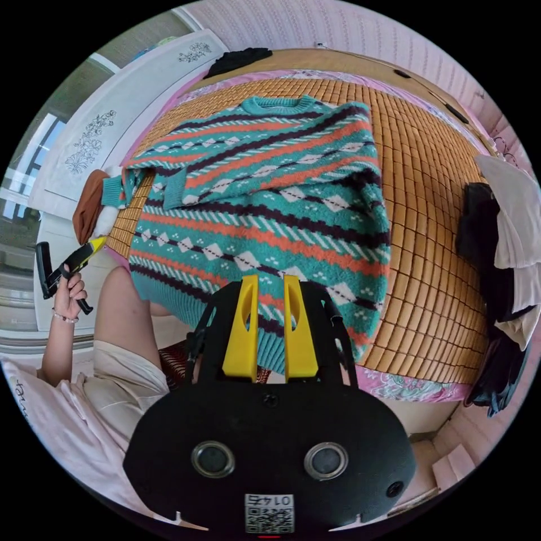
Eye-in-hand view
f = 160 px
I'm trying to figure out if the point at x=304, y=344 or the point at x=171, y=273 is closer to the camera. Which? point at x=304, y=344
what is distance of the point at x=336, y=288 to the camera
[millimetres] 237
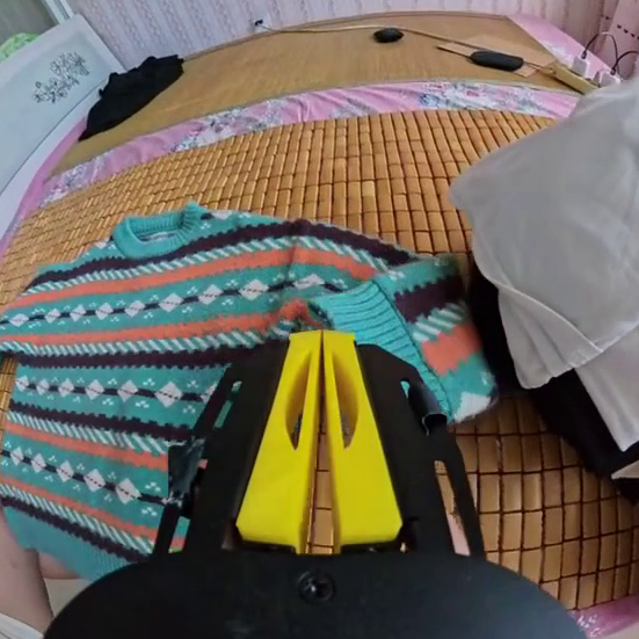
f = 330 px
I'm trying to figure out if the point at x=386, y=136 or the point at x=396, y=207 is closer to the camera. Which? point at x=396, y=207
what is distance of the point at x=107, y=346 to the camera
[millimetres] 482
